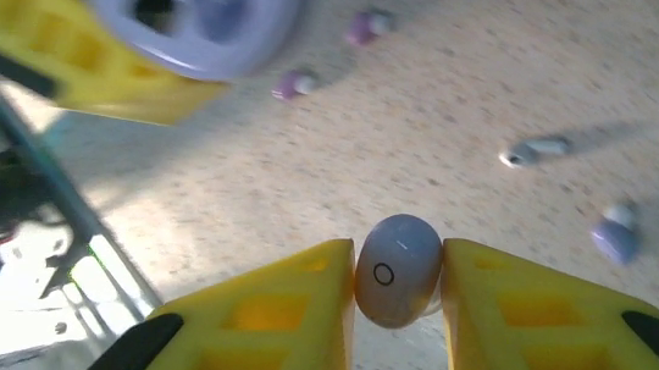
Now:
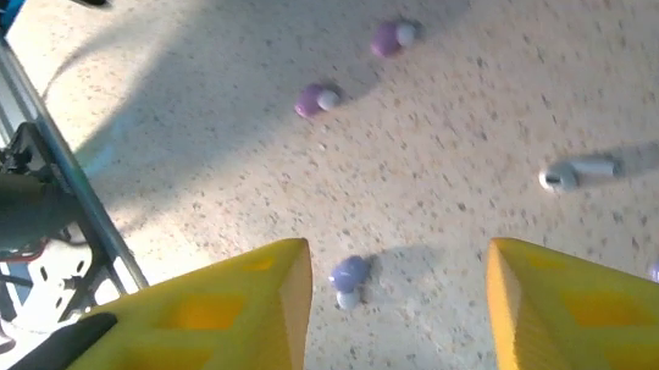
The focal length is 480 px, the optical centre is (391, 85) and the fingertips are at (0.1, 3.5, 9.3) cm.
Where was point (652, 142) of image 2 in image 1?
[595, 125]
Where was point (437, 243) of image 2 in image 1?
[411, 214]
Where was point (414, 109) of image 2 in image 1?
[388, 94]
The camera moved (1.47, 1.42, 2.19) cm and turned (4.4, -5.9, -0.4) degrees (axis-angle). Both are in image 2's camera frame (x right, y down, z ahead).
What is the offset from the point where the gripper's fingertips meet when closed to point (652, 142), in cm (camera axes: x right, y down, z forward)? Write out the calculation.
Same point in image 1: (595, 125)
Lens distortion: small
Corrected for the turn = (595, 125) rotated by (-4.4, 5.9, 0.4) degrees = (658, 167)
Shift in y = 167 - 142 = 25 px
Pixels from centre = 167 - 85 = 82 px
Depth = (focal length * move down - pixels from centre * move ahead) / shift = (480 * 1.42 - 82 * 2.19) / 25 = (681.6 - 179.58) / 25 = 502.02 / 25 = 20.1 cm
Right of the camera ≈ 11.1 cm
Down from the camera ≈ 2.4 cm
From the fingertips = (right, down, depth) - fingertips = (11.1, 2.4, 20.1) - (0.1, 3.5, 9.3) = (11.0, -1.1, 10.8) cm
Between the fingers? no
